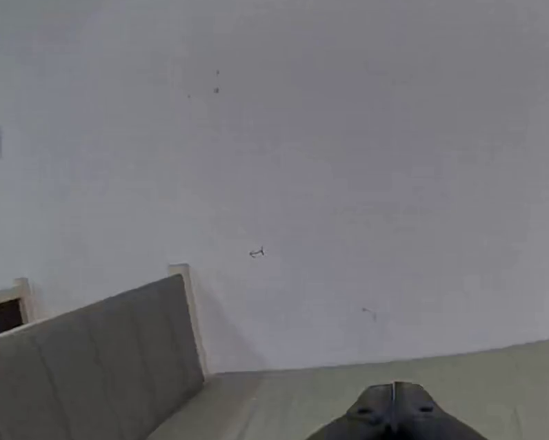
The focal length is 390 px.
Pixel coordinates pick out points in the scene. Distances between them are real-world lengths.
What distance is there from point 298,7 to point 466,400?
1274 millimetres

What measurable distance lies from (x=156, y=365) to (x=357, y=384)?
565 millimetres

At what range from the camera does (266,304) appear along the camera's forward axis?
126.3 cm

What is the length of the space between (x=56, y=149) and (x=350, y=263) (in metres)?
1.269

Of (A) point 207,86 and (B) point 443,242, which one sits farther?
(A) point 207,86

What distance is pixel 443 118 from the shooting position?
3.537ft

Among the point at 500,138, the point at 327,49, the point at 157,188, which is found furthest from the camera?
the point at 157,188

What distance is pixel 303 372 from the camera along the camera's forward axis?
1192 millimetres

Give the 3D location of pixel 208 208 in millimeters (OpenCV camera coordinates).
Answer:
(-219, -36, 1305)

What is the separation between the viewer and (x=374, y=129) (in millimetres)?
1142

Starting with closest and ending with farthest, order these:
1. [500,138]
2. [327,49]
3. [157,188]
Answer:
[500,138] < [327,49] < [157,188]

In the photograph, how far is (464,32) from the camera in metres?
1.042

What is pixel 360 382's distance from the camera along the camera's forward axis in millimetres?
1040

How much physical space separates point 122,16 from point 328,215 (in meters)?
1.147

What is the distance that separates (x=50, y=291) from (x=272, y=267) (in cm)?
101.6

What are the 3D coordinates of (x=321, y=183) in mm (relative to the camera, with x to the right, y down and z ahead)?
(142, -112, 1196)

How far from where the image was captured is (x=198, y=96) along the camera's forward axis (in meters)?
1.306

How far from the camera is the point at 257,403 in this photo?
102.1cm

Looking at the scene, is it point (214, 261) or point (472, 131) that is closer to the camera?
point (472, 131)

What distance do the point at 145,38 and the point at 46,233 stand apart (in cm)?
86.1

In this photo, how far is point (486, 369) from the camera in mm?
916

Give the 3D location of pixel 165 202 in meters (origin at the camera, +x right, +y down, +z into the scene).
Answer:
(-0.379, -0.061, 1.352)
